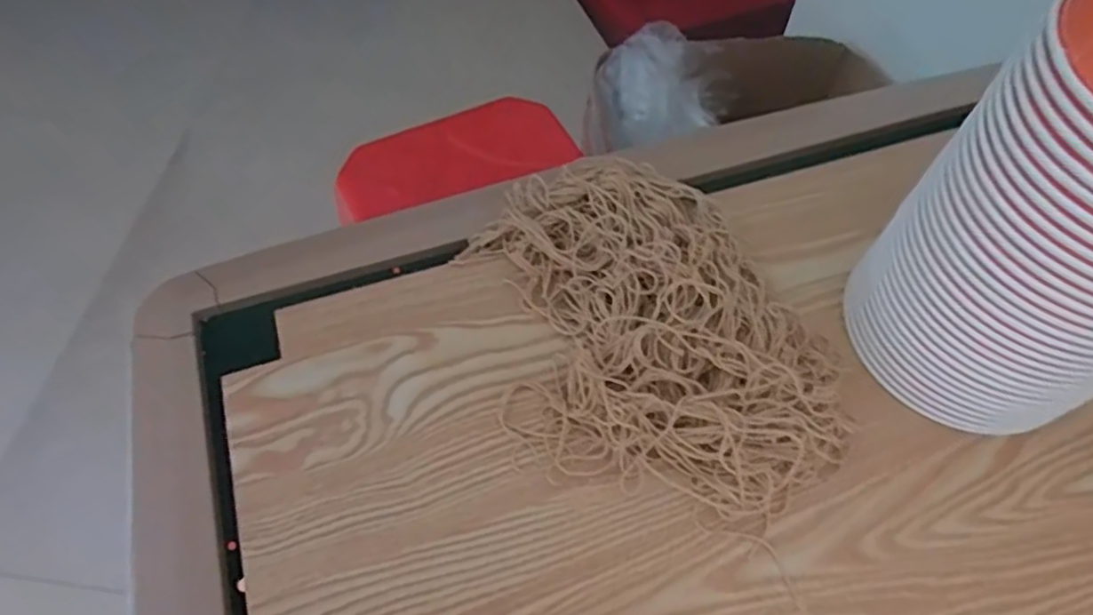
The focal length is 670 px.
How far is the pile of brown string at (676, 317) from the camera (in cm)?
46.0
